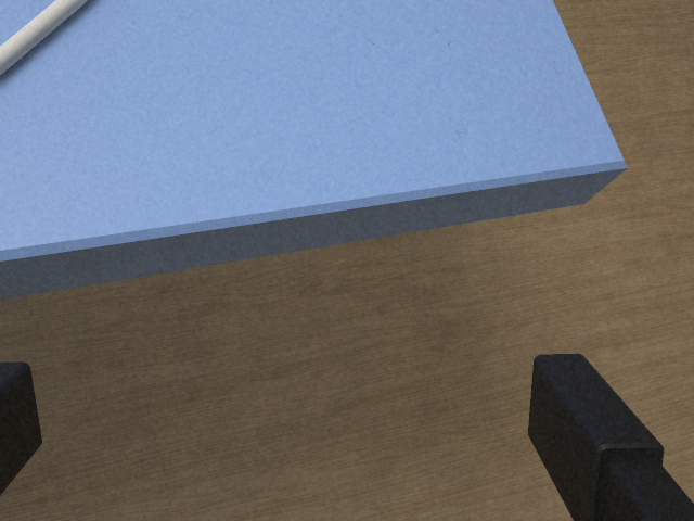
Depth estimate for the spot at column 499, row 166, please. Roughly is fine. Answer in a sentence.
The spot at column 499, row 166 sits about 19 centimetres away.
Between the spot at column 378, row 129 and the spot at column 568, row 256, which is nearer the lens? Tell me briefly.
Should be the spot at column 378, row 129.
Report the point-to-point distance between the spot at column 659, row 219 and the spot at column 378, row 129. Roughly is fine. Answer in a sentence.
My estimate is 133 centimetres.
